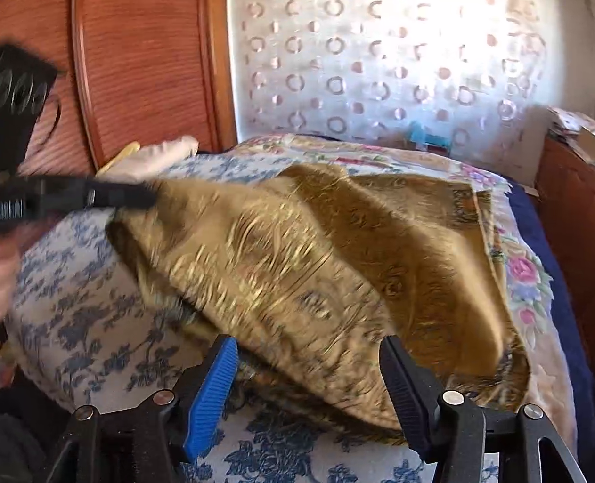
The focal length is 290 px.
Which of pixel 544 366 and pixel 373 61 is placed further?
pixel 373 61

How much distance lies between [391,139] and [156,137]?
160.6cm

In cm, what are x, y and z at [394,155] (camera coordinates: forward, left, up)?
(133.0, -46.6, 42.8)

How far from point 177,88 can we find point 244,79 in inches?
48.01

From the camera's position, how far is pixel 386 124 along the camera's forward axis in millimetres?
1948

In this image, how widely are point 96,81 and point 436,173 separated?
1397 millimetres

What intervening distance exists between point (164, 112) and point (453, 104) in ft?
5.836

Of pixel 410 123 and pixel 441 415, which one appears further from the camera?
pixel 410 123

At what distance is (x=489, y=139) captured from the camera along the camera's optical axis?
1.643m

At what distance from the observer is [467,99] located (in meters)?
1.589

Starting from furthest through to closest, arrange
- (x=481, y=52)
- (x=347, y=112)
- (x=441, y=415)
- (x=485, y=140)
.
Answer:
(x=347, y=112) → (x=485, y=140) → (x=481, y=52) → (x=441, y=415)

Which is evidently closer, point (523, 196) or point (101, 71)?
point (101, 71)

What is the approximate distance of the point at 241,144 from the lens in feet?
4.882

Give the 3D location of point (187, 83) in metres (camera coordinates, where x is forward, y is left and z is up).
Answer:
(1.143, 0.509, 0.739)

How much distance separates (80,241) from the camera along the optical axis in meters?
0.392

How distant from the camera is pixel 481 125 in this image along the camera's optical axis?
5.328ft

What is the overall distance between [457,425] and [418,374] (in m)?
0.027

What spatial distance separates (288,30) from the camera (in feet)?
5.842

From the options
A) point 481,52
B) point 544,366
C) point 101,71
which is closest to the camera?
point 544,366

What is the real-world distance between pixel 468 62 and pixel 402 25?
1.666ft

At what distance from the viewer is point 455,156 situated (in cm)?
182.2

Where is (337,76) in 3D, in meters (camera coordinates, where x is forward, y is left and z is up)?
(1.880, -0.275, 1.208)

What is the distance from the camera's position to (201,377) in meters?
0.084
